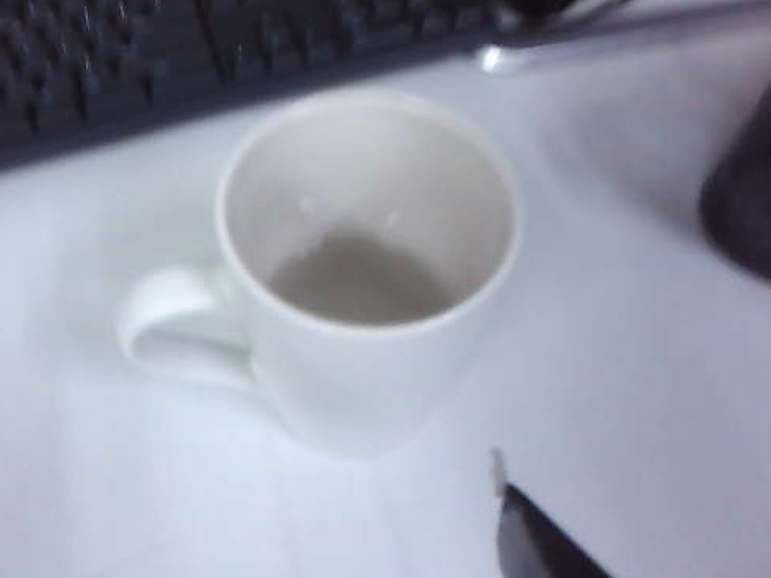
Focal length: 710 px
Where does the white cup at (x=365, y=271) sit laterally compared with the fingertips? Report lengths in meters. right by 0.037 m
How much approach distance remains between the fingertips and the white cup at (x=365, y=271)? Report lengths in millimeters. roughly 177 mm
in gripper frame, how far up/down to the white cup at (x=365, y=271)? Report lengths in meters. down by 0.072 m
